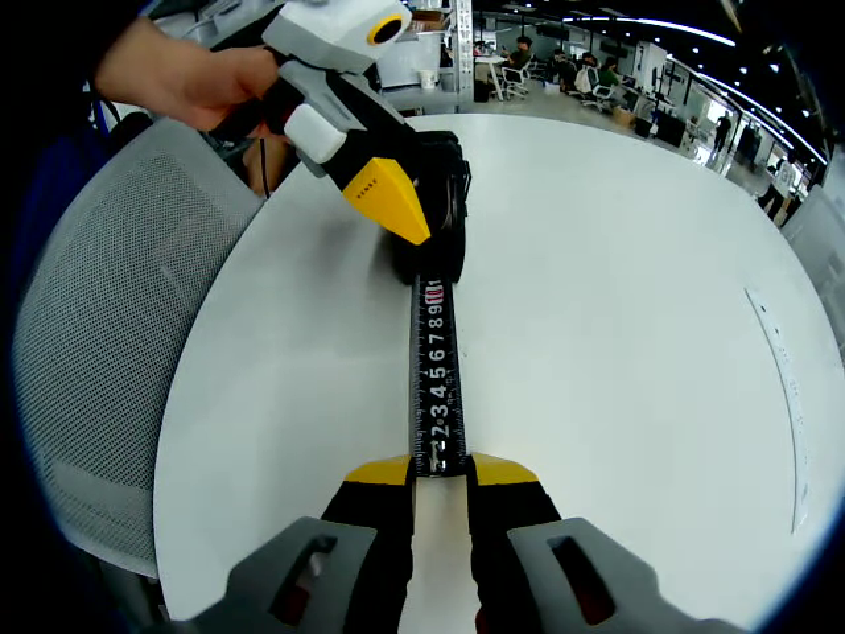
gripper opening for the black numbered blade at <439, 443>: 2.3 cm
the black numbered blade at <439, 443> depth estimate: 11.6 cm
